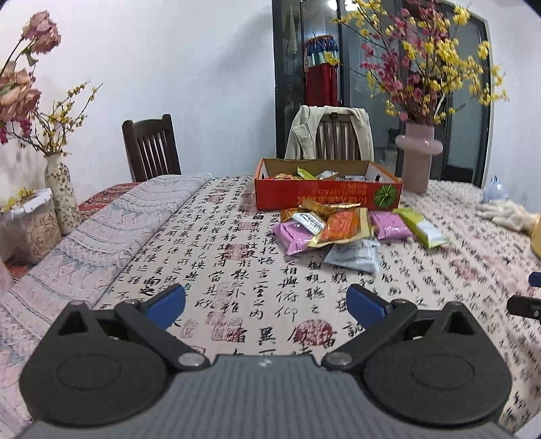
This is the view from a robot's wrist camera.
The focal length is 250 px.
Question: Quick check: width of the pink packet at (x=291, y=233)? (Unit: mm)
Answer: My estimate is 48 millimetres.

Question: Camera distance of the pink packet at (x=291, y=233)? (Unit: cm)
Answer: Somewhere near 39.9 centimetres.

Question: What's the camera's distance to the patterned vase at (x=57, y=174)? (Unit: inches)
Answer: Roughly 16.0 inches from the viewpoint.

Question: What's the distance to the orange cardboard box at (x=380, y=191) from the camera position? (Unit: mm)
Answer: It's 502 millimetres away.

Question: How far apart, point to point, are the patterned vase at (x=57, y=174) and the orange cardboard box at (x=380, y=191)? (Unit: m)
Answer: Roughly 0.713 metres.

